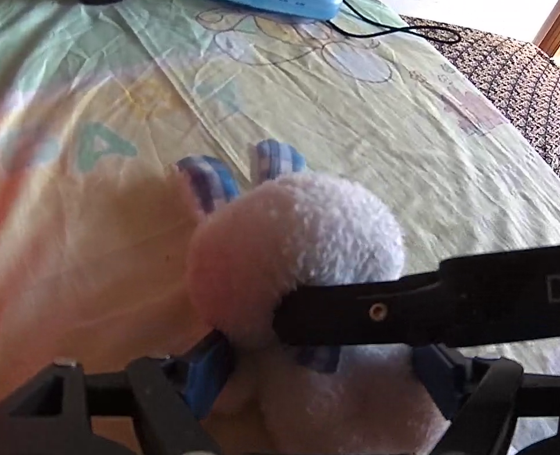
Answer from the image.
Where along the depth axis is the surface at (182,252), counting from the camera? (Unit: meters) From the lens, the surface at (182,252) is about 0.200 metres away.
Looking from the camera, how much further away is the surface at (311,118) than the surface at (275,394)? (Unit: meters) The depth of the surface at (311,118) exceeds that of the surface at (275,394) by 0.160 metres.
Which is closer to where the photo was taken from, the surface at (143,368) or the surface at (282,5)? Between the surface at (143,368) and the surface at (282,5), the lens is nearest to the surface at (143,368).
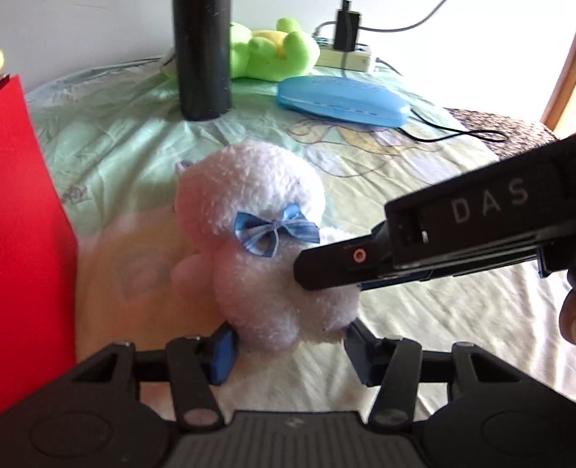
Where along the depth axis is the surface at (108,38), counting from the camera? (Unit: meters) From the lens, the surface at (108,38) is about 0.411 metres away.
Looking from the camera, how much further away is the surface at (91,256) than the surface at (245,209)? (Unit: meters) The depth of the surface at (91,256) exceeds that of the surface at (245,209) by 0.040 metres.
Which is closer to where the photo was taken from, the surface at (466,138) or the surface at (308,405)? Between the surface at (466,138) and the surface at (308,405), the lens is nearest to the surface at (308,405).
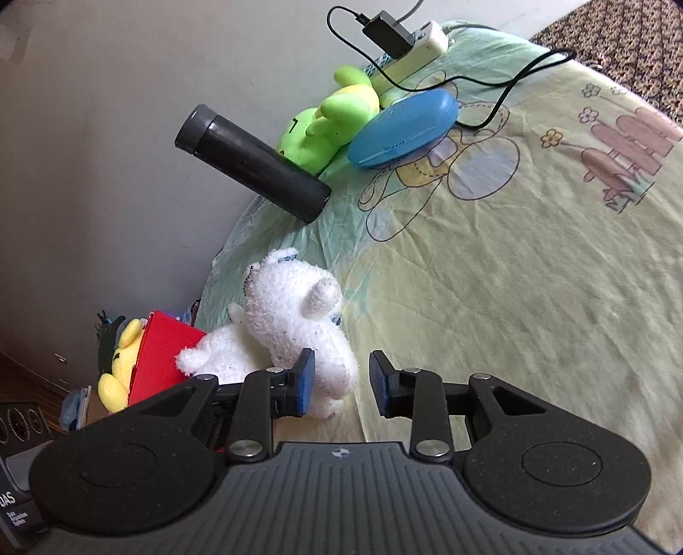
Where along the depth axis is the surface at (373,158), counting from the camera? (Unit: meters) From the lens, the surface at (373,158) is about 0.332 metres away.
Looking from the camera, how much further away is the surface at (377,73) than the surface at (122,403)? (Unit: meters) The depth of the surface at (377,73) exceeds that of the surface at (122,403) by 0.174 metres.
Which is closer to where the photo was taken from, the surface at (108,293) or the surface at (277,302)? Between the surface at (108,293) and the surface at (277,302), the lens is nearest to the surface at (277,302).
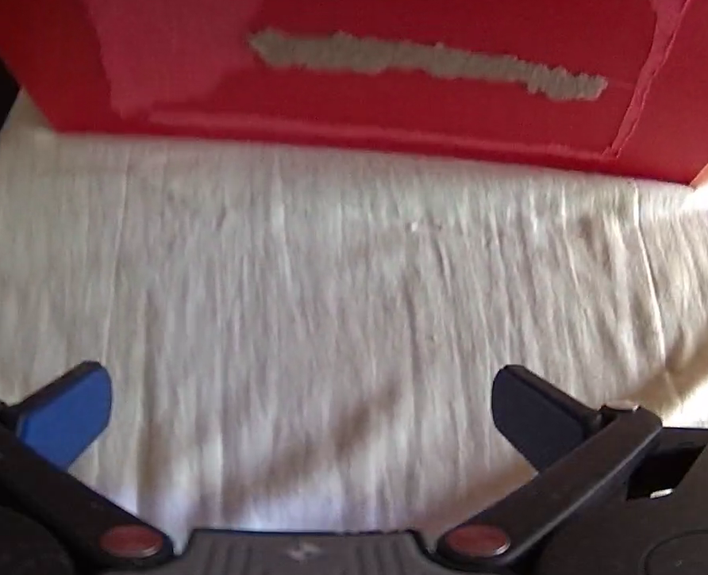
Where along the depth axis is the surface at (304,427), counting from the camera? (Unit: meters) From the lens, the surface at (304,427) is about 0.205 metres away.
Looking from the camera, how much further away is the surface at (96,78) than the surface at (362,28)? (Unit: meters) The depth of the surface at (96,78) exceeds that of the surface at (362,28) by 0.034 metres.
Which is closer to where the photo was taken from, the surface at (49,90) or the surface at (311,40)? Between the surface at (49,90) and the surface at (311,40), the lens is nearest to the surface at (311,40).
